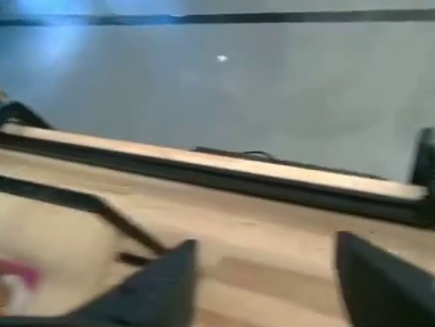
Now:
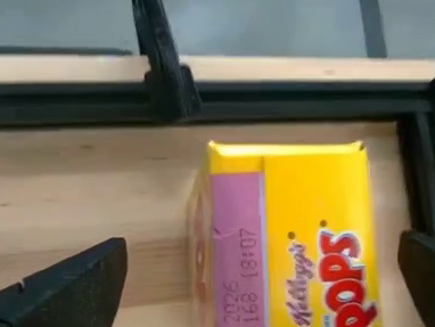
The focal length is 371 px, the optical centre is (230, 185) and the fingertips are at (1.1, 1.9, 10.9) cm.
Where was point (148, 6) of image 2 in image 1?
[433, 162]
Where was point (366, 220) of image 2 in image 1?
out of view
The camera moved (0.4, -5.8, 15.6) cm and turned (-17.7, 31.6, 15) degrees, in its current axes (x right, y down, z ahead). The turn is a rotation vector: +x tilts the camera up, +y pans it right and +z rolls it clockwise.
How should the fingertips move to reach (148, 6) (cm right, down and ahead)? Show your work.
Same point in image 1: (433, 162)
Lens distortion: small
With the camera's turn undone = (433, 162) rotated by (17.7, -31.6, -15) degrees = (191, 25)
Disparity in x = 191 − 148 = 43 px
Pixels from centre = 191 − 230 = -39 px
Depth = (focal length × move right − pixels from centre × move ahead) / disparity = (371 × 0.4 − (-39) × 15.6) / 43 = (148.4 − (-608.4)) / 43 = 756.8 / 43 = 17.6 cm
Right of the camera = (x − centre x) × depth / focal length = (148 − 230) × 17.6 / 371 = -3.9 cm
Down from the camera = (y − centre y) × depth / focal length = (6 − 185) × 17.6 / 371 = -8.5 cm
From the fingertips = (right, down, depth) − fingertips = (-3.9, -8.5, 17.6) − (1.1, 1.9, 10.9) = (-5.0, -10.4, 6.7) cm
If I closed now, would that point be between the fingertips? no
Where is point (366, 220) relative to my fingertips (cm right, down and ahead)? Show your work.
Same point in image 1: out of view, so can't triangulate
Depth by eye ≈ 9.1 cm
Right of the camera = (x − centre x) × depth / focal length = (366 − 230) × 9.1 / 371 = 3.3 cm
Down from the camera = (y − centre y) × depth / focal length = (220 − 185) × 9.1 / 371 = 0.9 cm
From the fingertips = (right, down, depth) − fingertips = (3.3, 0.9, 9.1) − (1.1, 1.9, 10.9) = (2.2, -1.0, -1.8) cm
If I closed now, would that point be between the fingertips? maybe
